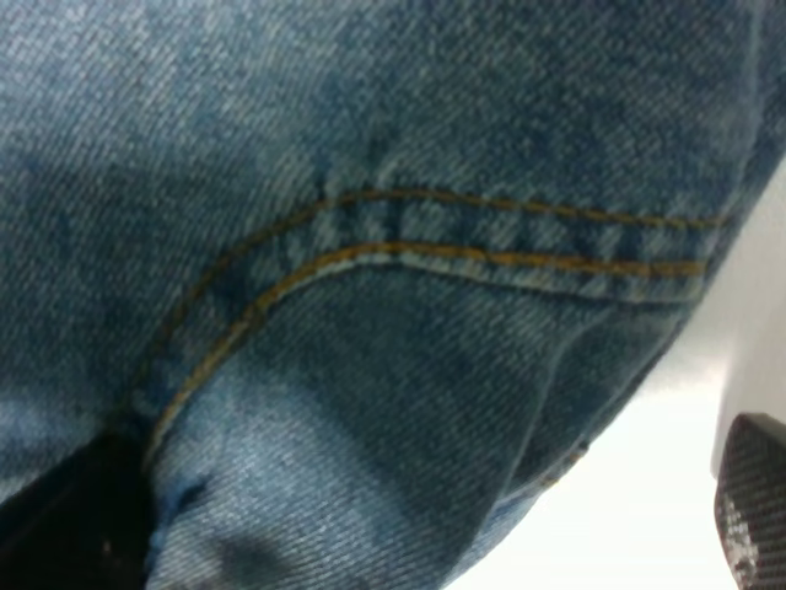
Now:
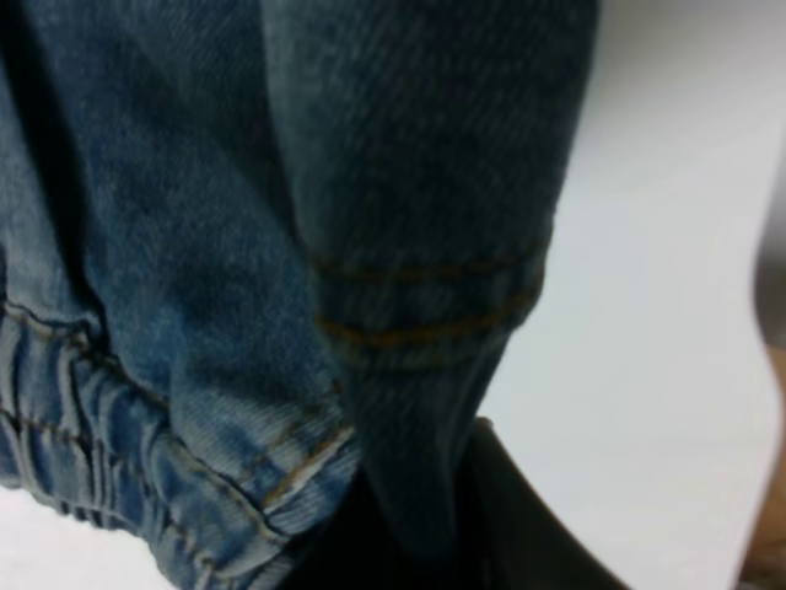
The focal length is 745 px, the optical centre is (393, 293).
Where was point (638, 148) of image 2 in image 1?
out of view
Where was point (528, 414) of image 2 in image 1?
out of view
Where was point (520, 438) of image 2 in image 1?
out of view
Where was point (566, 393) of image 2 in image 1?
out of view
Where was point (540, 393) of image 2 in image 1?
out of view
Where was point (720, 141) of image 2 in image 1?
out of view
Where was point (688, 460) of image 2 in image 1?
out of view
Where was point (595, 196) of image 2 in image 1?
out of view
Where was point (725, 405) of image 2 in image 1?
out of view
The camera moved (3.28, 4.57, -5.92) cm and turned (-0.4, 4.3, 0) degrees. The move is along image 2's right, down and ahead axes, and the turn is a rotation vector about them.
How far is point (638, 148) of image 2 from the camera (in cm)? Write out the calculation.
In image 1: out of view, so can't triangulate
Estimated depth ≈ 18.5 cm
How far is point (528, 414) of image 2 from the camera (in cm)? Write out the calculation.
In image 1: out of view, so can't triangulate
Estimated depth ≈ 21.6 cm
